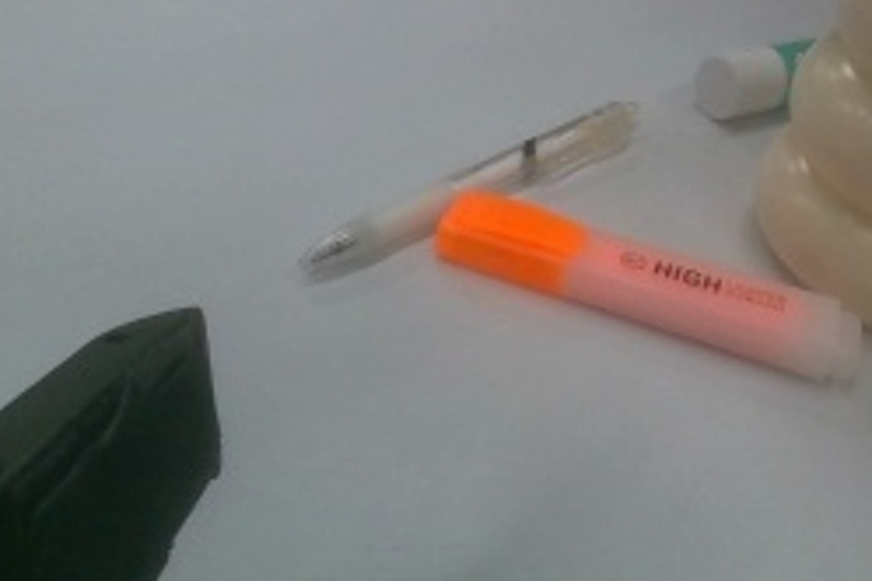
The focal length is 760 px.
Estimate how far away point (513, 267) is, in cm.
22.0
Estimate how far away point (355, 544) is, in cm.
16.4
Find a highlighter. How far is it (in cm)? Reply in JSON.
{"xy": [782, 327], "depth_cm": 20.3}
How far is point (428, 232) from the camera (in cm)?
23.5
